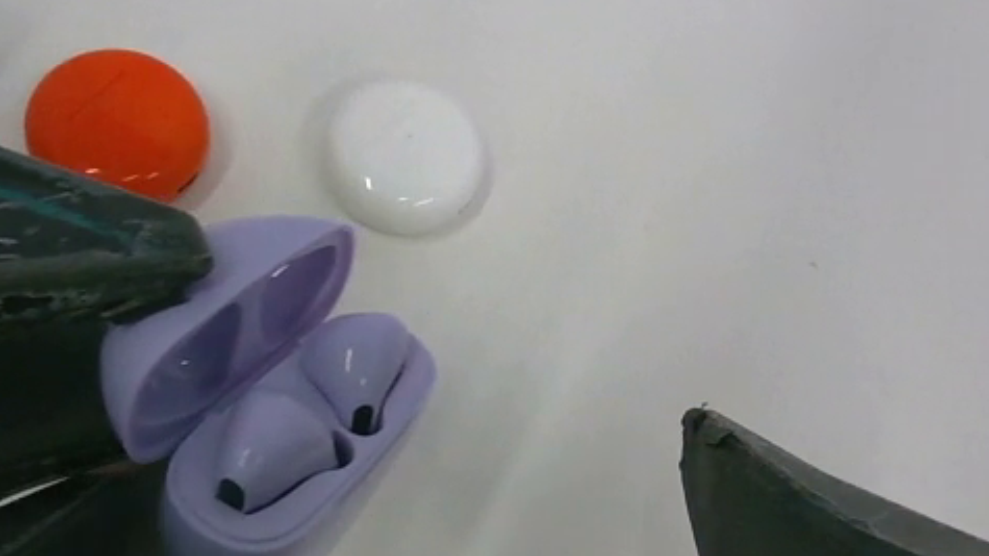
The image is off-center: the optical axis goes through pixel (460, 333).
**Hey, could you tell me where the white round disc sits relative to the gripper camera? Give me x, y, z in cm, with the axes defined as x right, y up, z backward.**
(-1.5, 5.0, -23.7)

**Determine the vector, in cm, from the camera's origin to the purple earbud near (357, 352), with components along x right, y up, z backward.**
(-1.5, -0.3, -11.9)

